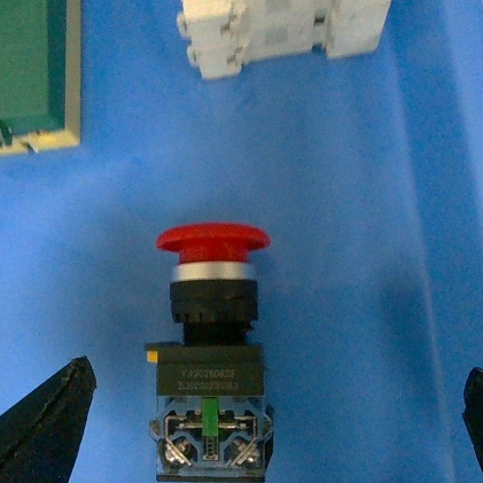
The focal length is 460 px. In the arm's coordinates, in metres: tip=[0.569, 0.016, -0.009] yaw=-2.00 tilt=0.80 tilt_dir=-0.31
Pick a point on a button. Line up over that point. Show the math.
Button: at (210, 364)
Spot straight below the gripper: (270, 370)
Gap right in the image ~ -0.017 m
Gap up in the image ~ 0.002 m
Image right, in the arm's axes = (cos(yaw), sin(yaw)) = (cos(-2.00), sin(-2.00)) = (-0.416, -0.909)
Image up, in the arm's axes = (-sin(yaw), cos(yaw)) = (0.909, -0.416)
Move = gap right * image right + gap up * image up = -0.017 * (-0.416, -0.909) + 0.002 * (0.909, -0.416) = (0.009, 0.015) m
New position = tip + move = (0.569, 0.016) + (0.009, 0.015) = (0.578, 0.031) m
Length of the move = sqrt(0.009**2 + 0.015**2) = 0.017 m
Lined up to begin with (within 0.02 m)? 0.017 < 0.02, so yes
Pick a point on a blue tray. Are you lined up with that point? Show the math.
Blue tray: at (379, 272)
Spot straight below the gripper: (270, 370)
Gap right in the image ~ 0.040 m
Gap up in the image ~ 0.038 m
Image right, in the arm's axes = (cos(yaw), sin(yaw)) = (cos(-2.00), sin(-2.00)) = (-0.416, -0.909)
Image up, in the arm's axes = (-sin(yaw), cos(yaw)) = (0.909, -0.416)
Move = gap right * image right + gap up * image up = 0.040 * (-0.416, -0.909) + 0.038 * (0.909, -0.416) = (0.018, -0.052) m
New position = tip + move = (0.569, 0.016) + (0.018, -0.052) = (0.587, -0.036) m
Length of the move = sqrt(0.018**2 + (-0.052)**2) = 0.055 m
Lined up (within 0.02 m)? 0.055 >= 0.02, so no
